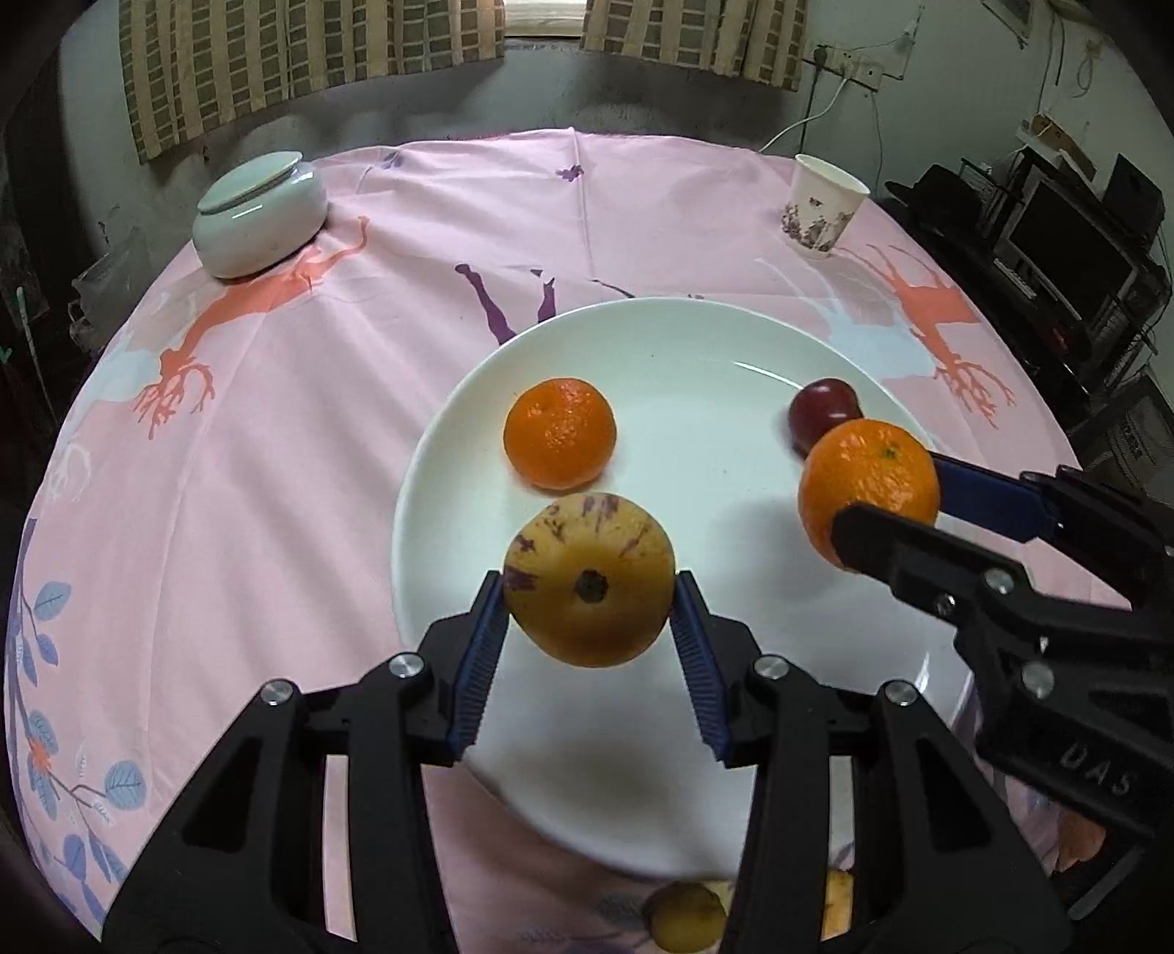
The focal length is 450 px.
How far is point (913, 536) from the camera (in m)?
0.08
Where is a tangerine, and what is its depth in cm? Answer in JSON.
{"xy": [560, 434], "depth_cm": 16.8}
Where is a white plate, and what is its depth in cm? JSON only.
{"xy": [660, 345], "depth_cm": 22.4}
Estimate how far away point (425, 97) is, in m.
0.68
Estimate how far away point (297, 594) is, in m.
0.16
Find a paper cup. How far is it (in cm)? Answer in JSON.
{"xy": [822, 205], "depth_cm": 29.5}
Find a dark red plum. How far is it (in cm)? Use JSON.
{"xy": [822, 406], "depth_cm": 18.6}
